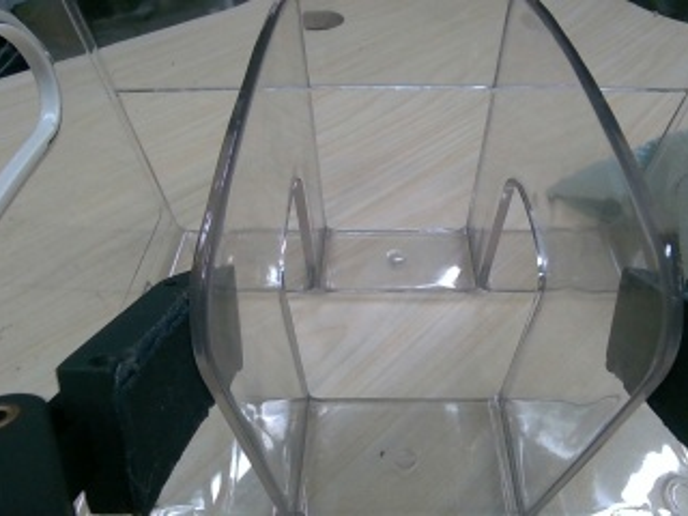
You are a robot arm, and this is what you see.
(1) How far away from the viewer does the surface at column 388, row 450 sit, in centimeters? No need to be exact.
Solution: 18 cm
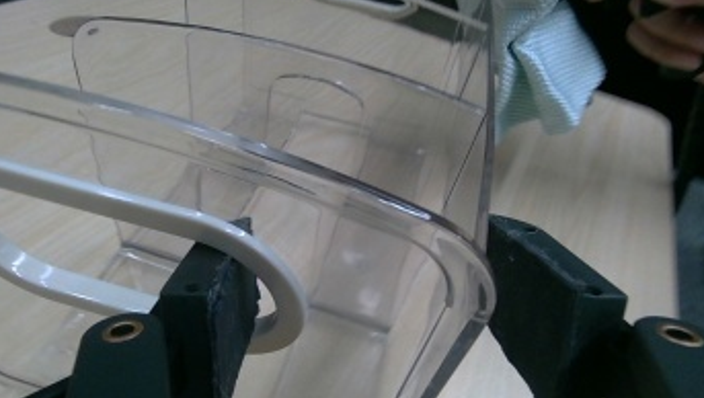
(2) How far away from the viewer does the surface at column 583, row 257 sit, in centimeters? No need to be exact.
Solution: 28 cm
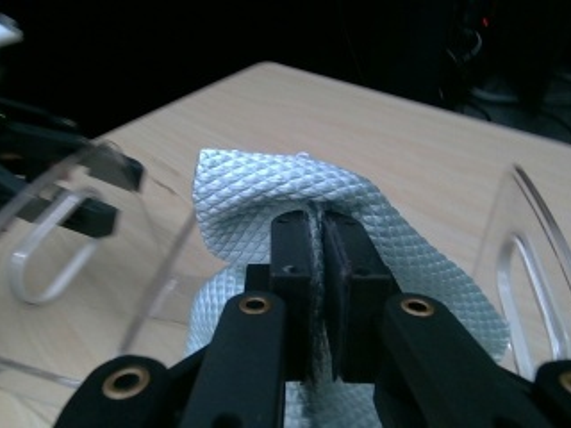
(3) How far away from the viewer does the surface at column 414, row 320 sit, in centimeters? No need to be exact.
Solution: 6 cm
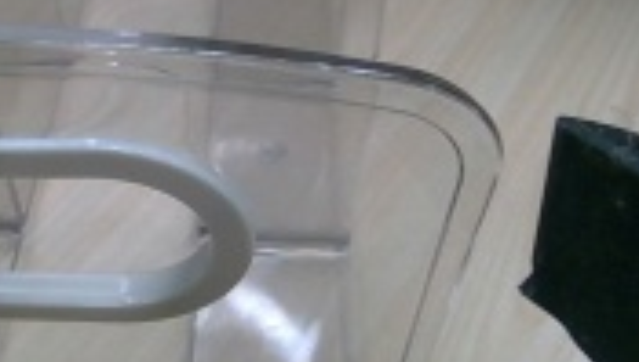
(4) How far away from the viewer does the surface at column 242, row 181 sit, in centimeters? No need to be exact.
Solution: 10 cm
